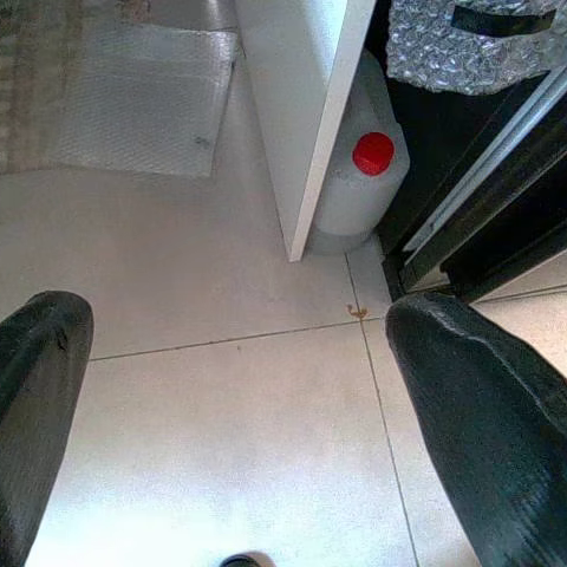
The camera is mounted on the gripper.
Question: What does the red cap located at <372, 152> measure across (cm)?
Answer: around 3.9cm

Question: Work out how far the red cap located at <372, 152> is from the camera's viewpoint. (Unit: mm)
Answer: around 507mm

